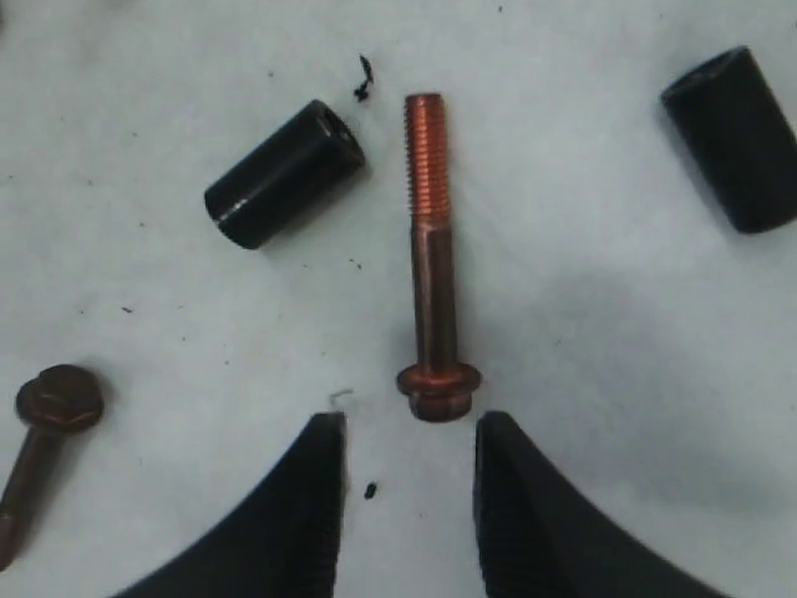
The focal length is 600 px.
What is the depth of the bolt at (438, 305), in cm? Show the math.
Physical span ≈ 8.3 cm
Opposite edges: (438, 94), (438, 421)
Span in the image = 421 - 94 = 327 px
Distance from the camera = focal length * physical span / span in the image = 600 * 8.3 / 327 = 15.2 cm
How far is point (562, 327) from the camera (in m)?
0.16
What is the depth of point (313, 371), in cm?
17.7
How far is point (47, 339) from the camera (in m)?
0.19
